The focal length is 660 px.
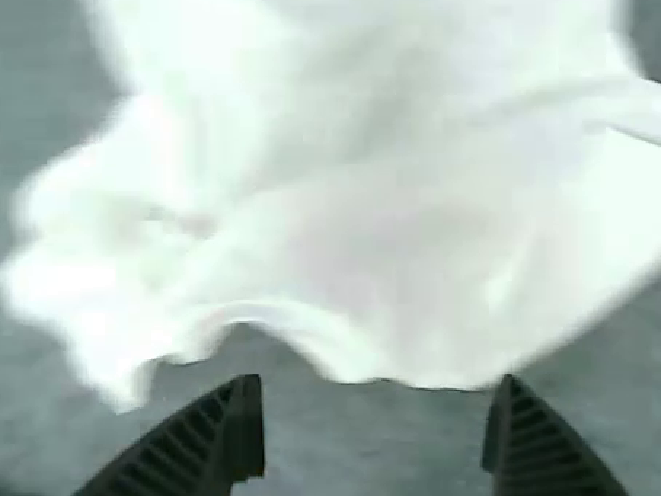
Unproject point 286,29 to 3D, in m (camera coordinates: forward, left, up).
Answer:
(0.306, 0.020, 0.100)

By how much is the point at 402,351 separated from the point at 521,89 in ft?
0.402

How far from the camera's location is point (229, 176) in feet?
0.978

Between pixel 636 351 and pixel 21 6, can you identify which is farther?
pixel 21 6

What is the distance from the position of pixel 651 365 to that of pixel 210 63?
230 millimetres

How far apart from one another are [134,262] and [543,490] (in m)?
0.238

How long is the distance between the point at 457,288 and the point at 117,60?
192 millimetres

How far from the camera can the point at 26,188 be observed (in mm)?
311

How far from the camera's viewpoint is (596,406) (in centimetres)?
26.8

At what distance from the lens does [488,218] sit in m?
0.283

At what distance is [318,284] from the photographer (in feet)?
0.941

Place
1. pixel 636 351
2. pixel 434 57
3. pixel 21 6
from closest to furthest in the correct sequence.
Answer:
pixel 636 351, pixel 434 57, pixel 21 6

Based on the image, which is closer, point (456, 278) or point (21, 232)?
point (456, 278)

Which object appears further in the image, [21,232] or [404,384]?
[21,232]

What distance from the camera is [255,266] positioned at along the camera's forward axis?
28.9 centimetres

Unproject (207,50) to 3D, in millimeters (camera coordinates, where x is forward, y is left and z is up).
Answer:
(309, 57, 92)

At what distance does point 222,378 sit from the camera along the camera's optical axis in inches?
11.29

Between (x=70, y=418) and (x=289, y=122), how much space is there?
0.167 m

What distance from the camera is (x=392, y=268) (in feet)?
0.935

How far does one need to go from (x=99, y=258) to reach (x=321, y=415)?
0.410 feet

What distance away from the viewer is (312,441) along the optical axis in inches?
10.99

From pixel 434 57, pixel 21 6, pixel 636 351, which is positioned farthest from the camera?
pixel 21 6

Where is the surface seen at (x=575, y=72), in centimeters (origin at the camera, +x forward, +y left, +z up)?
(28.7, -10.3, 7.4)
